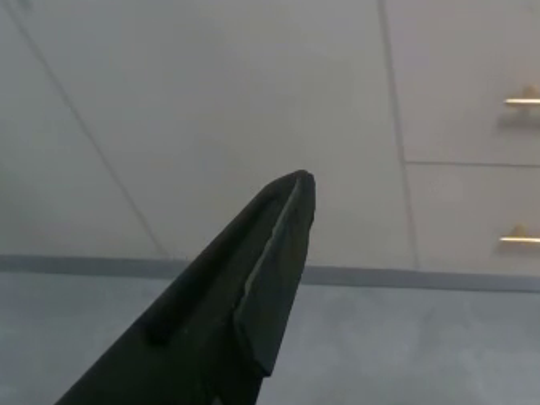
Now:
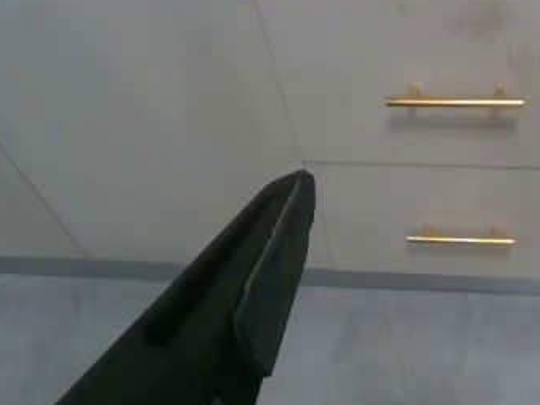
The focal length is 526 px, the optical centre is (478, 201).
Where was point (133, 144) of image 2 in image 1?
[233, 145]
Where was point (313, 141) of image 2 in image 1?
[419, 141]
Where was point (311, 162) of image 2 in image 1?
[412, 163]
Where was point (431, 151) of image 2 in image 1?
[538, 151]
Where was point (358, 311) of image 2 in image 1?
[441, 313]
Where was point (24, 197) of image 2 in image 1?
[111, 199]
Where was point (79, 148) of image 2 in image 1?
[176, 148]
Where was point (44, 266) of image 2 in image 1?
[118, 269]
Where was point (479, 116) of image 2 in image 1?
out of view
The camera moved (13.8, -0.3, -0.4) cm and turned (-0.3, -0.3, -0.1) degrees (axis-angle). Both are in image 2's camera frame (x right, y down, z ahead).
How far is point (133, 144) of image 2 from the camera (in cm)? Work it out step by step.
Match in image 1: (233, 145)
Lens distortion: small
Corrected for the turn = (233, 145) rotated by (0.3, 0.3, 0.1) degrees = (236, 142)
Disparity in x = 236 - 133 = 103 px
Pixels from centre = 236 - 478 = -242 px
Depth = (focal length · move right - pixels from centre · move ahead) / disparity = (526 · 13.8 - (-242) · (-0.4)) / 103 = (7258.8 - 96.8) / 103 = 7162 / 103 = 69.5 cm
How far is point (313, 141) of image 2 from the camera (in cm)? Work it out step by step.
Match in image 1: (419, 141)
Lens distortion: small
Corrected for the turn = (419, 141) rotated by (0.3, 0.3, 0.1) degrees = (422, 138)
Disparity in x = 422 - 313 = 109 px
Pixels from centre = 422 - 478 = -56 px
Depth = (focal length · move right - pixels from centre · move ahead) / disparity = (526 · 13.8 - (-56) · (-0.4)) / 109 = (7258.8 - 22.4) / 109 = 7236.4 / 109 = 66.4 cm
